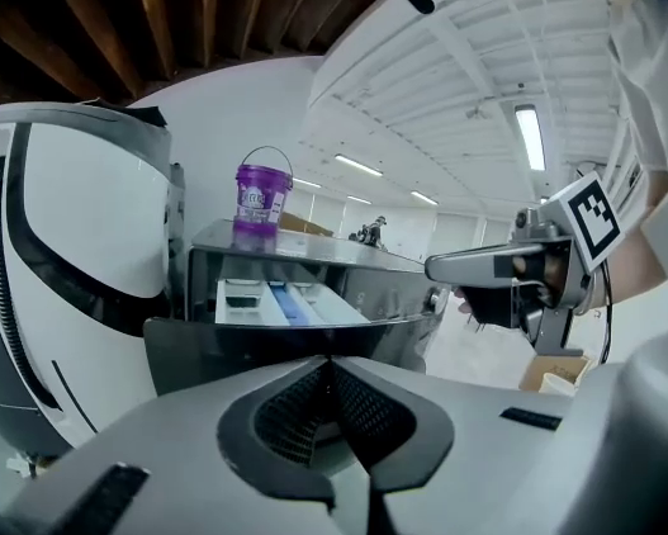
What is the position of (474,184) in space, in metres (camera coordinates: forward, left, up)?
(3.505, -3.145, 1.806)

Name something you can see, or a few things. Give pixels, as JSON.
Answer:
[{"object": "drawer", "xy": [282, 303]}]

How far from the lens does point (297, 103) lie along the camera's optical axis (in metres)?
1.373

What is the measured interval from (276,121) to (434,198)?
5207mm

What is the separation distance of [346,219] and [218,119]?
6615 mm

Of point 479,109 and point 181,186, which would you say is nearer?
point 181,186

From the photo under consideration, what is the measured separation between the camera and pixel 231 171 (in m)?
1.306

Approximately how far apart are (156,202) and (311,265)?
1.334 feet

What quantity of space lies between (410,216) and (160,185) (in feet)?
23.055

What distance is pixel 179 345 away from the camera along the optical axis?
0.085m

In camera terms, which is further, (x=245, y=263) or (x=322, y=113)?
(x=322, y=113)

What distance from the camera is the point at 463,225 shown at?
16.977 feet

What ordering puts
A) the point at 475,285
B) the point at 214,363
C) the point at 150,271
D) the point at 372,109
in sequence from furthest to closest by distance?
the point at 372,109, the point at 150,271, the point at 475,285, the point at 214,363

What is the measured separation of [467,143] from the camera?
2230 millimetres

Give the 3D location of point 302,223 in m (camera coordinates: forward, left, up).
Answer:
(1.256, 0.214, 0.296)

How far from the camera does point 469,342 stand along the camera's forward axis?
7.594 feet

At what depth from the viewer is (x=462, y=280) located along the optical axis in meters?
0.149

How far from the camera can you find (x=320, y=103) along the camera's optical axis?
6.379 feet
